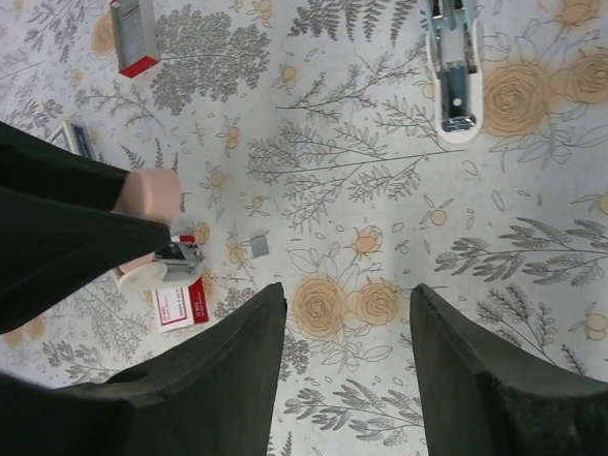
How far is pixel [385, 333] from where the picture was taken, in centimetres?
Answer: Approximately 27.0 centimetres.
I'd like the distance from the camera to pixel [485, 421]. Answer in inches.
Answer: Approximately 2.5 inches.
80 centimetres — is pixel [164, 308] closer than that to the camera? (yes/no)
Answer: Yes.
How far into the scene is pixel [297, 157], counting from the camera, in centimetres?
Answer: Approximately 31.2 centimetres.
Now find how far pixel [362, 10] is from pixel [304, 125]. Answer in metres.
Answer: Approximately 0.083 metres.
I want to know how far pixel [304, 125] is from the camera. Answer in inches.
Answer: Approximately 12.2 inches.
